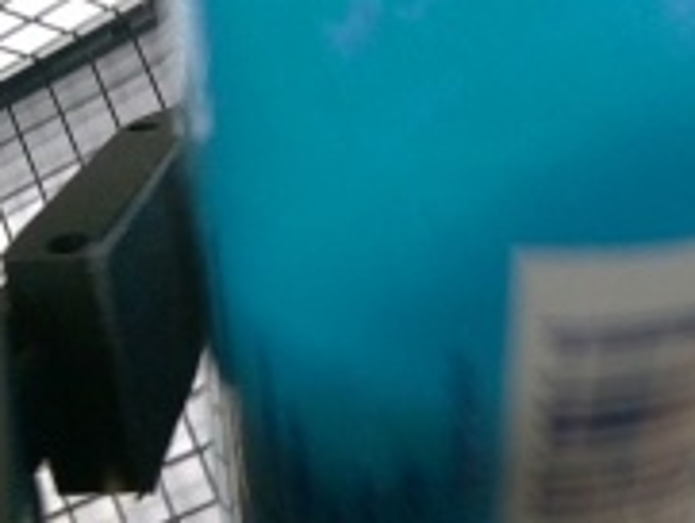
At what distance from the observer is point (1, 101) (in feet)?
0.73

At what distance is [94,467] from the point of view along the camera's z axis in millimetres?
84

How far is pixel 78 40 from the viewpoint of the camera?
215 mm

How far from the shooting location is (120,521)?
0.716 ft

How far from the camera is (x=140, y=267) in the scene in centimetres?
8.3

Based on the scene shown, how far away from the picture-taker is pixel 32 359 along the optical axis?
7.9 centimetres
